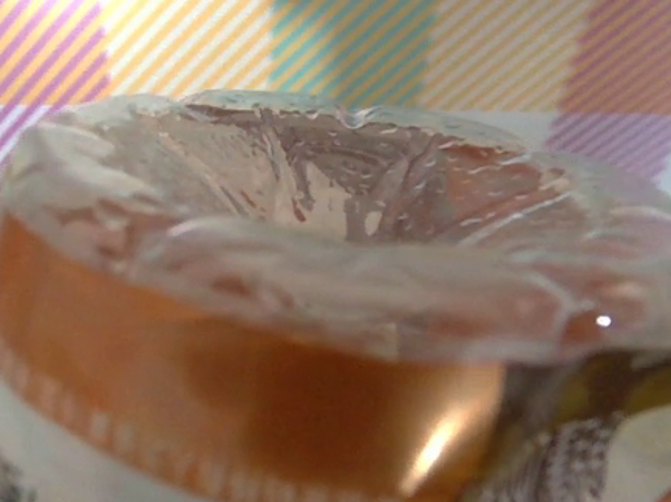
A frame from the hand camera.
estimated 3D distance, the point at (506, 101) to the point at (574, 96) (cm) = 4.2
estimated 3D distance, the point at (152, 74) to the point at (104, 70) (cm) = 2.5
estimated 3D distance, the point at (362, 14) to the point at (237, 59) (cm) = 7.1
the point at (574, 96) compared to the point at (362, 14), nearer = point at (362, 14)
measured depth of the point at (506, 101) (cm) = 37.1
